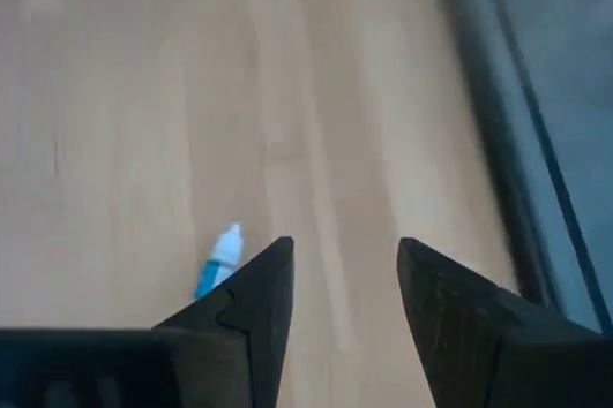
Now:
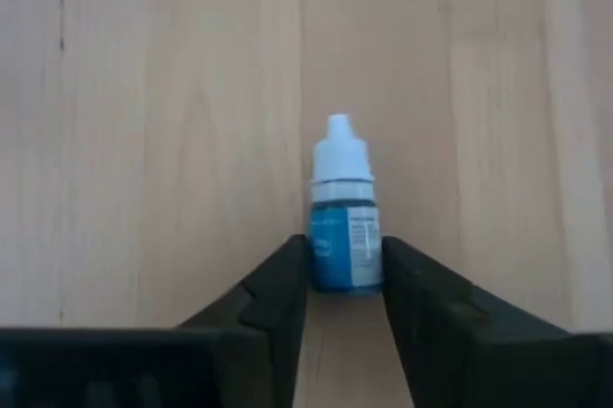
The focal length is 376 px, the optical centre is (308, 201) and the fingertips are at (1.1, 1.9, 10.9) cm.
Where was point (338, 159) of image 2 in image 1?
[229, 244]
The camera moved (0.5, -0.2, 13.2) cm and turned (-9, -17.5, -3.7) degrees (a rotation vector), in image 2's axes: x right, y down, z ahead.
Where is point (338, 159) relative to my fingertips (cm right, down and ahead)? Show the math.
Match in image 1: (229, 244)
Lens distortion: too large to triangulate
Depth ≈ 9.4 cm
Right of the camera = (x - centre x) · depth / focal length = (338 - 308) · 9.4 / 376 = 0.8 cm
Down from the camera = (y - centre y) · depth / focal length = (159 - 201) · 9.4 / 376 = -1.1 cm
From the fingertips = (right, down, depth) - fingertips = (0.8, -1.1, 9.4) - (1.1, 1.9, 10.9) = (-0.3, -3.0, -1.5) cm
Would closing now pinch that exact spot? no
